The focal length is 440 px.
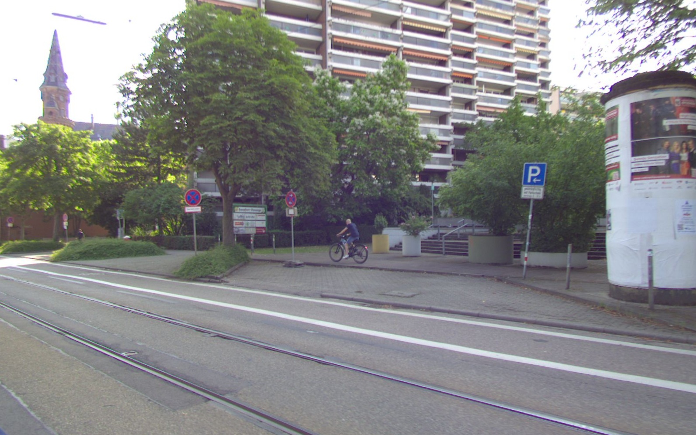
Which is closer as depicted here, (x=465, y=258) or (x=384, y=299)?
(x=384, y=299)

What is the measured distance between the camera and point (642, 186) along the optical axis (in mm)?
11582

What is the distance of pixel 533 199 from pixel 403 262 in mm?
5757

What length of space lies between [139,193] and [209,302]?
25056 mm

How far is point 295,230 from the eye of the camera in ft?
105

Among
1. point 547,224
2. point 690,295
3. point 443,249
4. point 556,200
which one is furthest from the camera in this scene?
point 443,249

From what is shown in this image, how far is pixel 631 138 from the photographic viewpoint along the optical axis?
12.4 m

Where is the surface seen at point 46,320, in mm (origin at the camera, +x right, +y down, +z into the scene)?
(-5581, 1843, 7976)

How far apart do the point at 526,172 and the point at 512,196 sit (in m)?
2.01

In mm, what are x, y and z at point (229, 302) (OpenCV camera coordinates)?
(-2701, 1882, 9892)

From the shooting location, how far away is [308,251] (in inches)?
1079

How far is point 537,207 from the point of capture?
1478 cm

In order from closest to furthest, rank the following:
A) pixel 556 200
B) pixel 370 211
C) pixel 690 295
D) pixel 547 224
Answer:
pixel 690 295 < pixel 556 200 < pixel 547 224 < pixel 370 211

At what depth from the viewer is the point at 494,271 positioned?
13.8 meters

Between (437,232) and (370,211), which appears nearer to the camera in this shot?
(437,232)

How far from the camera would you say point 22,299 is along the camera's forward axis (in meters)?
10.7

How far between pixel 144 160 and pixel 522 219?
3335 centimetres

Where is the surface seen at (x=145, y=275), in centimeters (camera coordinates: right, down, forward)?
(-779, 219, 1662)

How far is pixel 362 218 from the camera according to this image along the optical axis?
95.6 ft

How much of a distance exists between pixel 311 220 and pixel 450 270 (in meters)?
19.8

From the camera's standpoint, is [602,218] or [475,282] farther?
[602,218]

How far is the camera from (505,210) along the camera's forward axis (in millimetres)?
15819

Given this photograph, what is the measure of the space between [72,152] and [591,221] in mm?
37393
